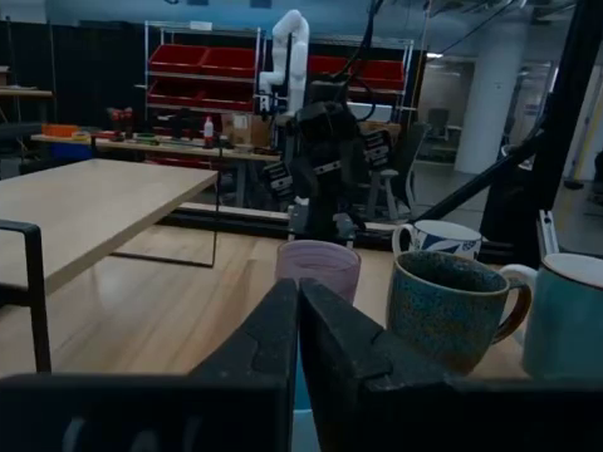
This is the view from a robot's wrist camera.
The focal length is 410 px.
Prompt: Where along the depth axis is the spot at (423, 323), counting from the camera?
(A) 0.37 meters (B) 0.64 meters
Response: A

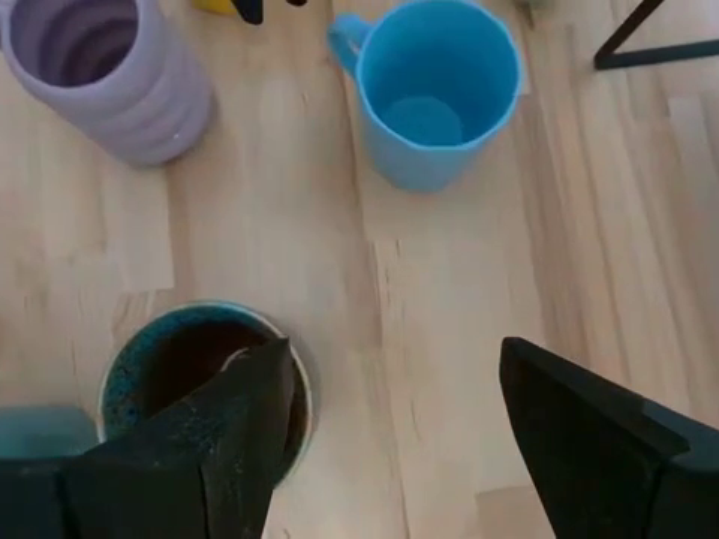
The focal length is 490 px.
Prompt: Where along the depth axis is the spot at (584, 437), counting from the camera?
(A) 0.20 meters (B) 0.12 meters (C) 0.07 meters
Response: C

